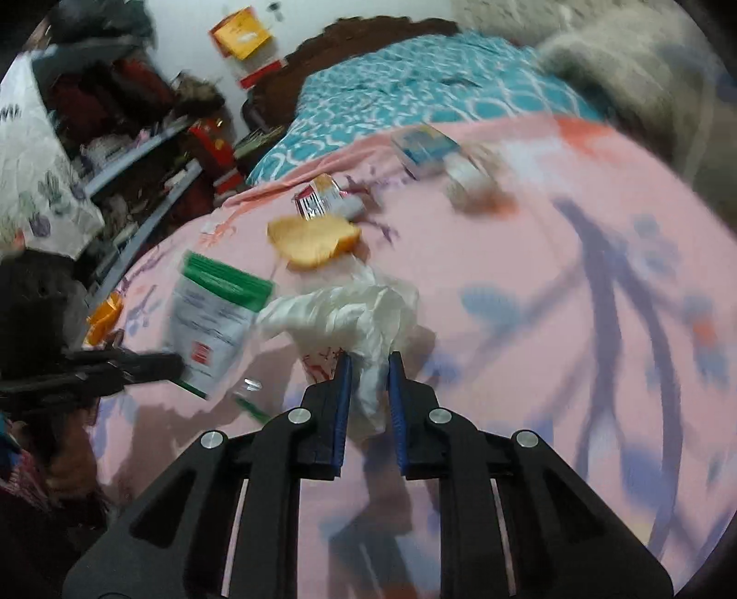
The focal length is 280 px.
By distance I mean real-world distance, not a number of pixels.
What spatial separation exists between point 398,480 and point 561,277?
0.16 m

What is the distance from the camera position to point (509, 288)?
0.549 ft

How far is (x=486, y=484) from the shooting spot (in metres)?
0.05

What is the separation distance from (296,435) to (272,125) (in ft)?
7.63

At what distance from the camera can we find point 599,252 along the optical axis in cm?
15.5

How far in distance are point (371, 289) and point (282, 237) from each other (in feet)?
0.52

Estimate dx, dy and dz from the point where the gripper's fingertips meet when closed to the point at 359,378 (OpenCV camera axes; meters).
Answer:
(-0.005, -0.001, -0.011)

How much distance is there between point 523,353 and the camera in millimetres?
136

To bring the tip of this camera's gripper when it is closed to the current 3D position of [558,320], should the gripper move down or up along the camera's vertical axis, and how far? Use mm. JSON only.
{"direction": "up", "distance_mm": 22}

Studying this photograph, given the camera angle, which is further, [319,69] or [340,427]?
[319,69]

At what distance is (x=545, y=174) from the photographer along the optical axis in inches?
9.59

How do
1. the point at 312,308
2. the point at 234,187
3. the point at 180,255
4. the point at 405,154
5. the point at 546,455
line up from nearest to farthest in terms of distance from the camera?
the point at 546,455 < the point at 312,308 < the point at 405,154 < the point at 180,255 < the point at 234,187

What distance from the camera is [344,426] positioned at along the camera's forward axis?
0.262ft

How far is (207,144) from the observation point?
5.036 ft

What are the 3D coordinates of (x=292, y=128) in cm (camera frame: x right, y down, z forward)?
(-28.7, -63.3, 91.5)

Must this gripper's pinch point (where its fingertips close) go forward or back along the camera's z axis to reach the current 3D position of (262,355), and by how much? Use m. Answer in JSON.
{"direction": "forward", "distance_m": 0.072}

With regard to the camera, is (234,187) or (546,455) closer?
(546,455)

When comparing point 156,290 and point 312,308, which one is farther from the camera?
point 156,290

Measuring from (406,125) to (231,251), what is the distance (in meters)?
0.39

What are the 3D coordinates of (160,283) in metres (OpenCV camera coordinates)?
(-0.370, -0.021, 0.407)

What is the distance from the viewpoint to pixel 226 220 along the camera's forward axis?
0.49 metres

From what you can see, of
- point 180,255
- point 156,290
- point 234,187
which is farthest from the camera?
point 234,187

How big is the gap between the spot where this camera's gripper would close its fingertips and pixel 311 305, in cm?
4.2

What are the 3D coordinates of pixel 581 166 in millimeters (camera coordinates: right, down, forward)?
(251, -152, 238)

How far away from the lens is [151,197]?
1.10 meters

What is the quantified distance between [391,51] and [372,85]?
623 millimetres

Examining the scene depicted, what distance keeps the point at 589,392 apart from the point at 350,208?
9.91 inches
